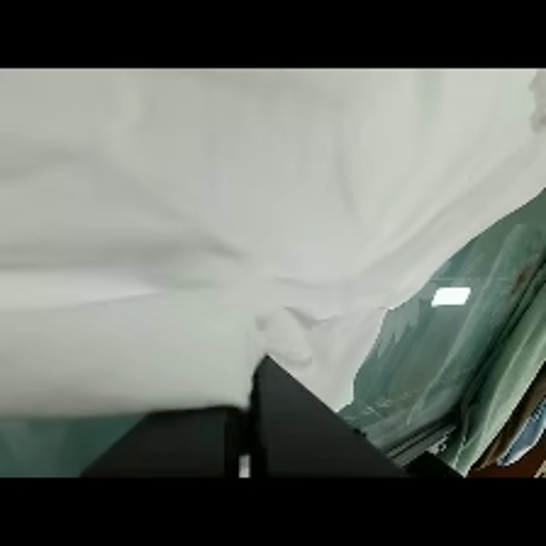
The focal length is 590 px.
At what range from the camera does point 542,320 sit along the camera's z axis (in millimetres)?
650

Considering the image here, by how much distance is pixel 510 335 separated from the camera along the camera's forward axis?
0.650 m

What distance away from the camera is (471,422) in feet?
2.211

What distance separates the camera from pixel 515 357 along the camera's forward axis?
0.647 metres

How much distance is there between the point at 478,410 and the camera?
2.189 feet

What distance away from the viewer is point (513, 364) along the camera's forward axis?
2.149ft
